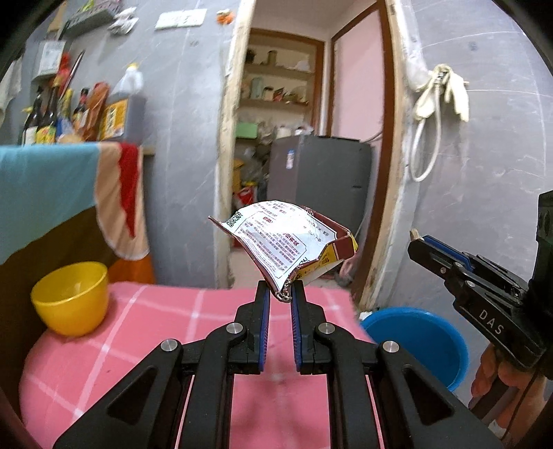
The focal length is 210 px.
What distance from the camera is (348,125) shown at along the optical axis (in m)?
1.408

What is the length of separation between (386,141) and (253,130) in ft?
3.753

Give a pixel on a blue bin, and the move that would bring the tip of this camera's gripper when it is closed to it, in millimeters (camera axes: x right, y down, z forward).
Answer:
[420, 340], offset (354, 232, 258)

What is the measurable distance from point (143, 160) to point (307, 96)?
1.814 metres

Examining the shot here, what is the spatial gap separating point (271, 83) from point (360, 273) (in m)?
1.807

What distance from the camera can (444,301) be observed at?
0.631 metres

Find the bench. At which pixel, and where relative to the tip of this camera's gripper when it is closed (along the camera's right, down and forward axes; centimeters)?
(145,331), offset (-17.4, 9.5, 8.7)

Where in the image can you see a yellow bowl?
[69,298]

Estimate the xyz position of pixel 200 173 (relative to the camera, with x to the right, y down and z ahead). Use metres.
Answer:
(-0.239, -0.184, 0.605)

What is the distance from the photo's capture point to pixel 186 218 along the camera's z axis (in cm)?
64.1

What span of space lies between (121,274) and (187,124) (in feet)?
1.513

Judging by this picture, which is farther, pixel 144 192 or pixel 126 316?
pixel 144 192

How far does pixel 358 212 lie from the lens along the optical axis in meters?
1.225

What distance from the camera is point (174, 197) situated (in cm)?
60.6

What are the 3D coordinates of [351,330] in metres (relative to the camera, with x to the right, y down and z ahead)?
(0.100, 0.133, 0.256)

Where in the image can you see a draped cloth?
[52, 193]

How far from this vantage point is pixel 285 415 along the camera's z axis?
5.80 inches

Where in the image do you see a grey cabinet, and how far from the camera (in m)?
(320, 179), 1.092 m

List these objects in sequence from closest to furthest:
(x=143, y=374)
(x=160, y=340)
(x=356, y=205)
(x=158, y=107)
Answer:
1. (x=143, y=374)
2. (x=160, y=340)
3. (x=158, y=107)
4. (x=356, y=205)

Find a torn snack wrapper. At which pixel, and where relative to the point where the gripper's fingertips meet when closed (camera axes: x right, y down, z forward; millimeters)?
(282, 247), offset (3, -27, -14)

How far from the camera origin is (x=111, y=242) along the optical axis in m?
0.350

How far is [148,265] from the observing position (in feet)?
1.580

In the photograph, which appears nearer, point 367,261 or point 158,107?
point 158,107
